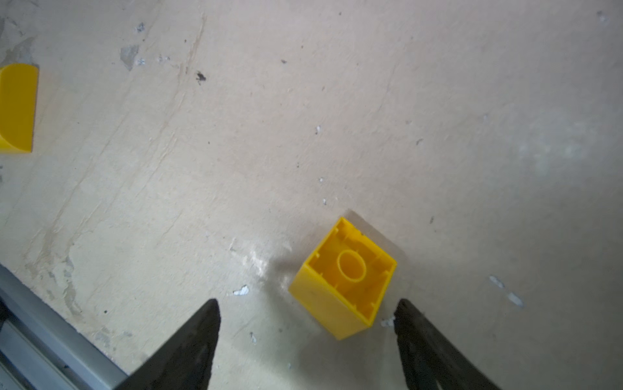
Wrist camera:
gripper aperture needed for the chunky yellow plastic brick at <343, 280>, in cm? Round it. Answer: 3 centimeters
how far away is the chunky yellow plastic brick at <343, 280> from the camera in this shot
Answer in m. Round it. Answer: 0.09 meters
